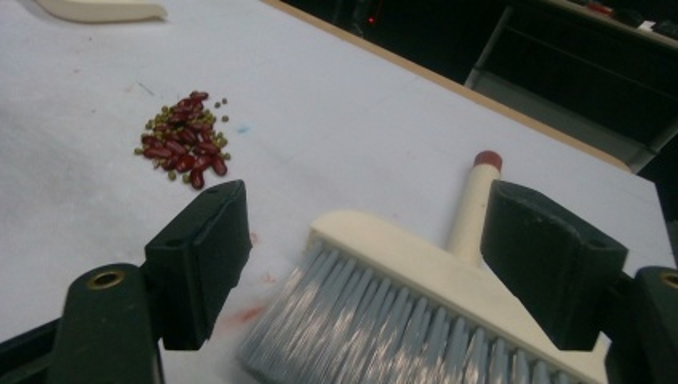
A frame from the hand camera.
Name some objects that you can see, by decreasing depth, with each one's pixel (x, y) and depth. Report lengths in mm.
- red kidney bean: [184, 104]; 265 mm
- red kidney bean: [187, 136]; 235 mm
- red kidney bean: [207, 148]; 231 mm
- red kidney bean: [173, 146]; 225 mm
- red kidney bean: [147, 140]; 225 mm
- red kidney bean: [218, 164]; 224 mm
- red kidney bean: [203, 162]; 223 mm
- red kidney bean: [186, 162]; 218 mm
- red kidney bean: [151, 152]; 217 mm
- red kidney bean: [170, 164]; 214 mm
- red kidney bean: [195, 176]; 212 mm

